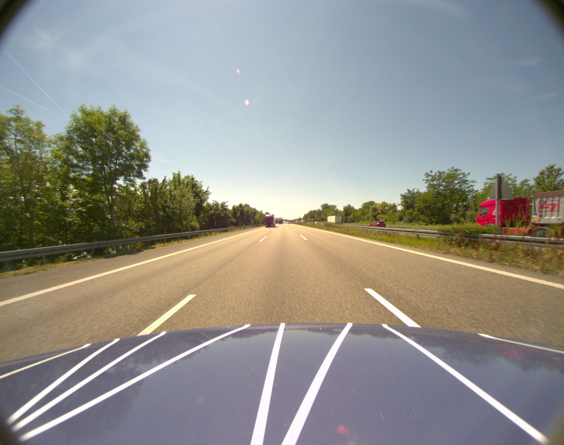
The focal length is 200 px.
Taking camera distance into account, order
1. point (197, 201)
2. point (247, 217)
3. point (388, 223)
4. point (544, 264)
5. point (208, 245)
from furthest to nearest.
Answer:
1. point (247, 217)
2. point (388, 223)
3. point (197, 201)
4. point (208, 245)
5. point (544, 264)

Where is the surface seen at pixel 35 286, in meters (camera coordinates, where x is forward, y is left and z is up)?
(5.78, 7.22, -1.80)

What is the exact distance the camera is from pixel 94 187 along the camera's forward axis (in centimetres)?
1238

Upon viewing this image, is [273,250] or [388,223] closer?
[273,250]

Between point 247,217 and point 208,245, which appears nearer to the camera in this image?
point 208,245

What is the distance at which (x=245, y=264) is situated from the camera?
25.9ft

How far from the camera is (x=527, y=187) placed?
27.9 metres

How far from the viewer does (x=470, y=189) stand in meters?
39.6

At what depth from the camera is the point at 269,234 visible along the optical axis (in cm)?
2539

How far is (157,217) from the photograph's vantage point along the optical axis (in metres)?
18.7

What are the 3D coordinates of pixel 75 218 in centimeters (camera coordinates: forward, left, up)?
(1496, 1570, 50)

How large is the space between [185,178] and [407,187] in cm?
5156

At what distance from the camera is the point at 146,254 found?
37.4 ft

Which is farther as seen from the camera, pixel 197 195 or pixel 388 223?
pixel 388 223

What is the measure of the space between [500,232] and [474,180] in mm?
42065

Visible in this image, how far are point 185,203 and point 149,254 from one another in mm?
14261

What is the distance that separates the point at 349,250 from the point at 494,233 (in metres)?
5.64

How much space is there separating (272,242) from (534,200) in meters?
22.3

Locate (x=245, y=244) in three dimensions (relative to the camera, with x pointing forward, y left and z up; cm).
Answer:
(1514, 286, -148)

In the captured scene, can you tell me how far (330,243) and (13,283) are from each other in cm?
1393

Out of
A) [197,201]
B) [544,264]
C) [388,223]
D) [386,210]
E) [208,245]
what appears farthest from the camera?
[386,210]

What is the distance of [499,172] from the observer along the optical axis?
30.5 metres

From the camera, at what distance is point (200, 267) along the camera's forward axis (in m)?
7.55
